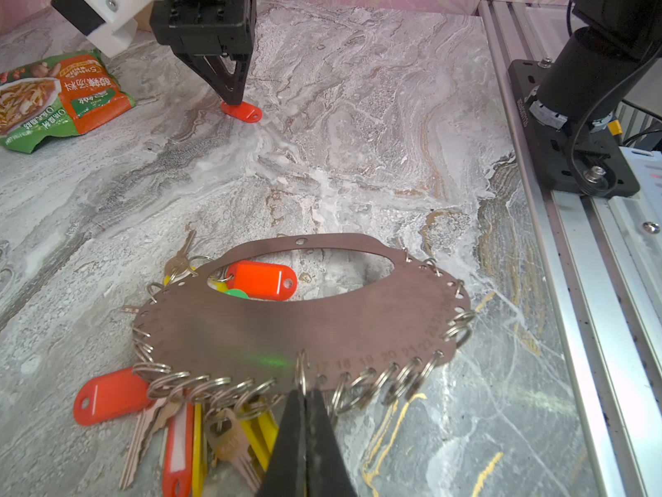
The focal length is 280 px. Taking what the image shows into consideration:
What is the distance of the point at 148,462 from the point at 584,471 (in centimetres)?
21.7

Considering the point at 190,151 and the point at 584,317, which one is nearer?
the point at 584,317

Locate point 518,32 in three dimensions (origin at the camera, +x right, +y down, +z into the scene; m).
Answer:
(0.271, -0.294, 0.426)

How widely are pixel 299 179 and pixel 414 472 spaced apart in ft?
0.661

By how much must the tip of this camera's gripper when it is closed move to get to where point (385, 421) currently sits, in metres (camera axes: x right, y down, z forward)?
(0.038, 0.037, 0.059)

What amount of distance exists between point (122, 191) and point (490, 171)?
324mm

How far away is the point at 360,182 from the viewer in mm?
246

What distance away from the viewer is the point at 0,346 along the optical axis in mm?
154

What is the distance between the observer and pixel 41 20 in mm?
395

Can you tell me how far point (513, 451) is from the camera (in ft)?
0.501

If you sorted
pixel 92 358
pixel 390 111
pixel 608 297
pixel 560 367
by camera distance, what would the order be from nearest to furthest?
pixel 92 358, pixel 560 367, pixel 608 297, pixel 390 111

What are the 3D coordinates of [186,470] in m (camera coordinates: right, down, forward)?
(-0.070, 0.100, 0.130)

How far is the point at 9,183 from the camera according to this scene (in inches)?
8.69

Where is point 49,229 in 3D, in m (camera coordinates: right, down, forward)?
(-0.222, -0.014, 0.200)

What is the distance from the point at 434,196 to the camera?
242mm

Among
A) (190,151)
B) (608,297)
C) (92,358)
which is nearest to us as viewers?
(92,358)

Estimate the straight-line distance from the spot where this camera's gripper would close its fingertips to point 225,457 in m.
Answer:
0.075

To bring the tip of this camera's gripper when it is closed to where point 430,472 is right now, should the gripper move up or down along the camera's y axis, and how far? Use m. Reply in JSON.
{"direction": "down", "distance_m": 0.054}

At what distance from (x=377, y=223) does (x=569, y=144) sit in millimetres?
185

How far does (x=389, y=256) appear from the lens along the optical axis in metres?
0.197

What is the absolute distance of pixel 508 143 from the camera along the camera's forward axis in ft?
0.938

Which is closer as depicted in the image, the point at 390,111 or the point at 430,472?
the point at 430,472

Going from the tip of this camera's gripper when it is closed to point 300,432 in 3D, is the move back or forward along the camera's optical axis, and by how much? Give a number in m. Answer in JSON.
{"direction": "back", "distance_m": 0.021}

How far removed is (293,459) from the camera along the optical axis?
0.065 metres

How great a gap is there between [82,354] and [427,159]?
297 millimetres

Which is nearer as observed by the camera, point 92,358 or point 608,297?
point 92,358

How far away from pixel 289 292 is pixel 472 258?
0.134 meters
